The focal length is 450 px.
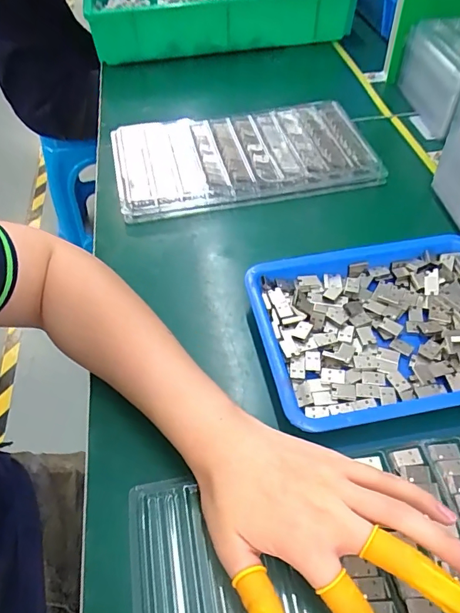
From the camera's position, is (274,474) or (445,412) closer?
(274,474)

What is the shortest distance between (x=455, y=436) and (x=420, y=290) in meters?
0.146

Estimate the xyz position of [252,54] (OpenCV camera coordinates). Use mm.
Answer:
(38, -409, 819)

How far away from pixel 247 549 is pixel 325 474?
6.2cm

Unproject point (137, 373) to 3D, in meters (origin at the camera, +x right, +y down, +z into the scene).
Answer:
(-0.064, 0.048, 0.310)

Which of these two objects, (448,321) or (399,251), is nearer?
(448,321)

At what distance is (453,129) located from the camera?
1.619 feet

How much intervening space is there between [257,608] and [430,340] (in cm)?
24.8

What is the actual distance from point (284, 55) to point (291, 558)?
800 millimetres

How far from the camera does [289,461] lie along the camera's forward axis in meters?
0.260

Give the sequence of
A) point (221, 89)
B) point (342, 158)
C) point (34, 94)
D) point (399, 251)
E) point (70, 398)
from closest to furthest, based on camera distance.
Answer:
point (399, 251) → point (342, 158) → point (221, 89) → point (34, 94) → point (70, 398)

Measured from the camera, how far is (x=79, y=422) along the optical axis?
1.357 meters

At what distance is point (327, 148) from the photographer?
56.5 cm

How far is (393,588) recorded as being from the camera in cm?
24.3

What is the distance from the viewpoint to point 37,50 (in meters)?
1.080

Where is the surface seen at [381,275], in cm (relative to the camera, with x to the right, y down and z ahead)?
(14.0, -2.5, 42.4)

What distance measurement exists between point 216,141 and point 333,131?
0.145 meters

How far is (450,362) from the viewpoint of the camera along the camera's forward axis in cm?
34.9

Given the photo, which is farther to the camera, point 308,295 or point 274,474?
point 308,295

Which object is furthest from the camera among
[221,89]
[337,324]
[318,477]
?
[221,89]

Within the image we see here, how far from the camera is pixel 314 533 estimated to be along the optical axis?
0.227 m

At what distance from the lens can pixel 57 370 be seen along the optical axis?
1.374 meters

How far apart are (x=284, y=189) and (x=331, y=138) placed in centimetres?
10.7
